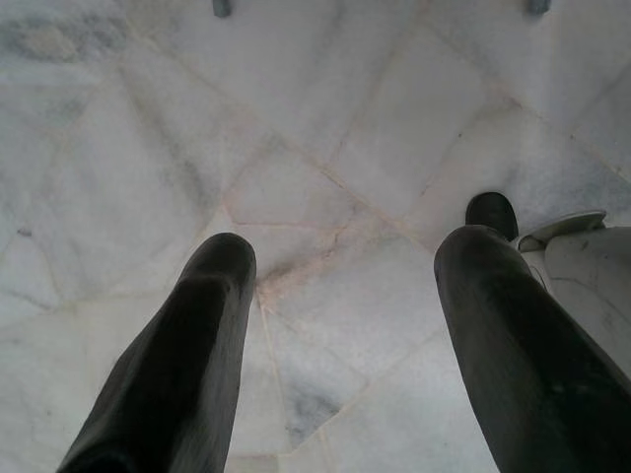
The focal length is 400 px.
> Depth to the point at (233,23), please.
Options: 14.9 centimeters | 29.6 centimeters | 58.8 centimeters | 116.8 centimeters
58.8 centimeters
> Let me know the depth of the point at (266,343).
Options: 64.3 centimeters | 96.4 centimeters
64.3 centimeters
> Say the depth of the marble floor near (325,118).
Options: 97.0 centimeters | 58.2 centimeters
58.2 centimeters
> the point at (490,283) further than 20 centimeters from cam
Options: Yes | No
No
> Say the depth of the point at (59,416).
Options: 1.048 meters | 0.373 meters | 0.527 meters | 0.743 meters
0.743 meters
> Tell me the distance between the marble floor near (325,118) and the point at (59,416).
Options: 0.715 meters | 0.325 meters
0.715 meters
